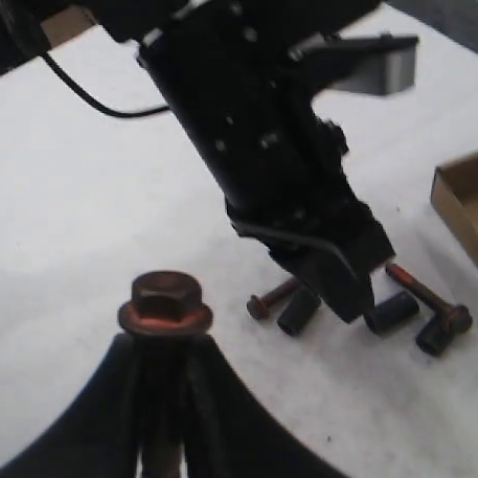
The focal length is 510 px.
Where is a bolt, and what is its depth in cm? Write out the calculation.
Position in the image: (259, 305)
Edge pixels: (251, 315), (284, 282)
Size in pixels = sqrt((284 - 251)**2 + (315 - 282)**2) = 47 px
Physical size ~ 3.7 cm
Depth = focal length * physical size / size in pixels = 510 * 3.7 / 47 = 40.1 cm
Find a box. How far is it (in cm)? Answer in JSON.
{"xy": [465, 185], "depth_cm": 40.3}
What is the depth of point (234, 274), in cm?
42.7
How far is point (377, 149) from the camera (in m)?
0.46
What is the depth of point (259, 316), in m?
0.39
